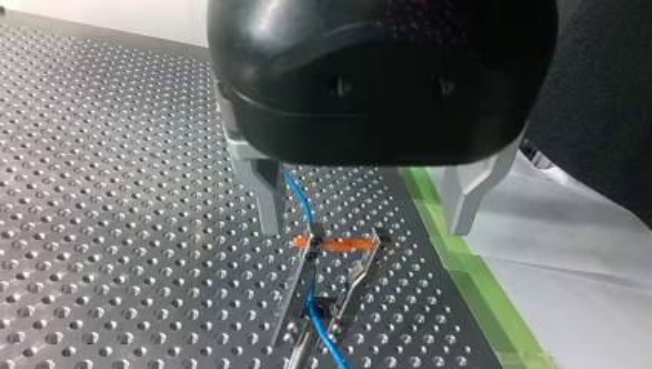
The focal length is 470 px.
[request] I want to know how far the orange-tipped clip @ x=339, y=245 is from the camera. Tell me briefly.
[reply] Roughly 170 millimeters.
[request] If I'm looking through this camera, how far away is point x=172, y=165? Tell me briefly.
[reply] Roughly 463 millimeters.
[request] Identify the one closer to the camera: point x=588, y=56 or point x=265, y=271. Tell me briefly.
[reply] It looks like point x=265, y=271 is nearer.
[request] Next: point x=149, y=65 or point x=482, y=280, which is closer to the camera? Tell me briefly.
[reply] Point x=482, y=280 is closer to the camera.
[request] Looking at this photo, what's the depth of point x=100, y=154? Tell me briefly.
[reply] 447 millimeters.
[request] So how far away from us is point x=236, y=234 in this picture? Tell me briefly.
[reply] Close to 405 millimeters.
